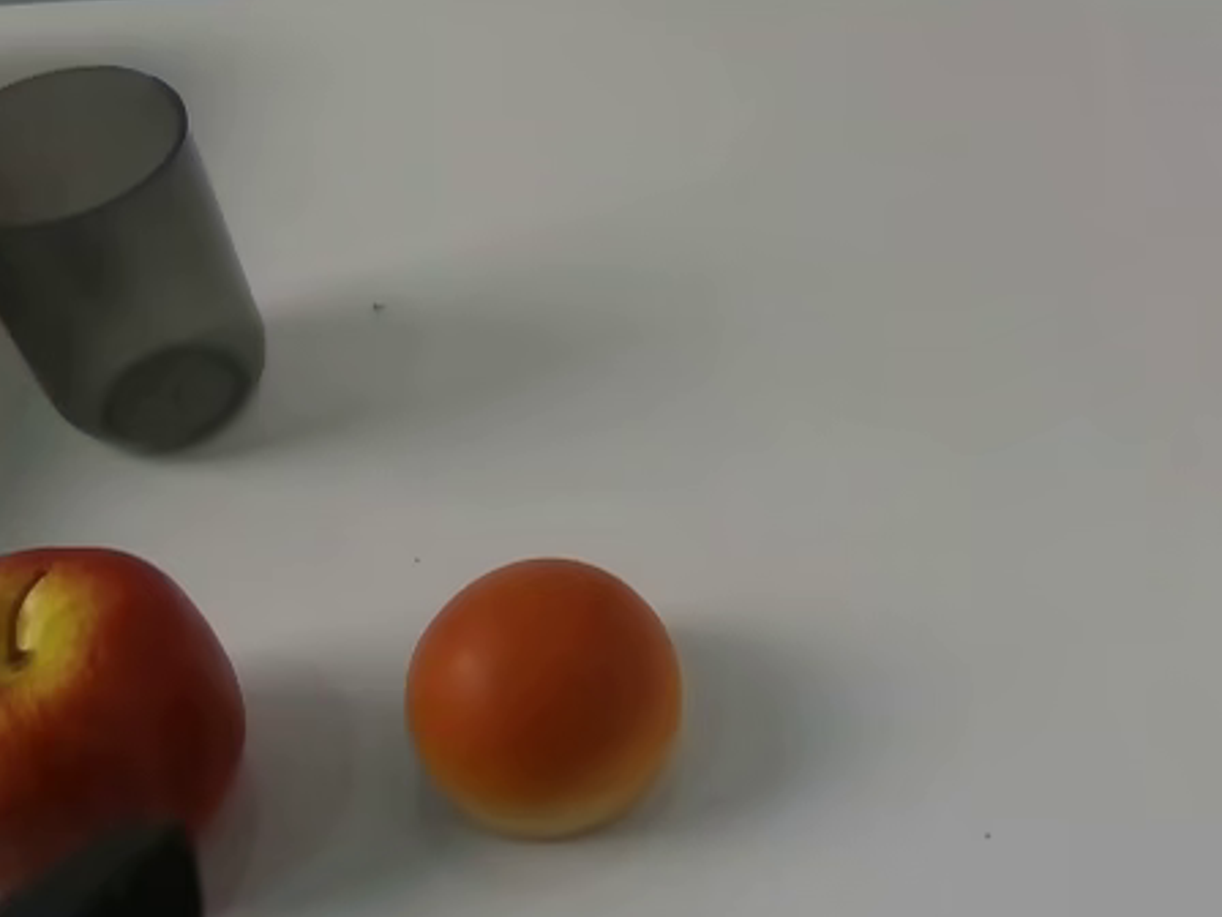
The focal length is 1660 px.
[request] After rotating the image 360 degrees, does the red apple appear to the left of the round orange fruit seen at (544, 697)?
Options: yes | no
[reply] yes
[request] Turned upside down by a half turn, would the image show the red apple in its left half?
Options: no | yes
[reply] no
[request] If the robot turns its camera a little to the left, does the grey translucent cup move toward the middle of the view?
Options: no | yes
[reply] yes
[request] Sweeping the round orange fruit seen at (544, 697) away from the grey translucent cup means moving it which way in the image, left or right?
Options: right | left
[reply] right
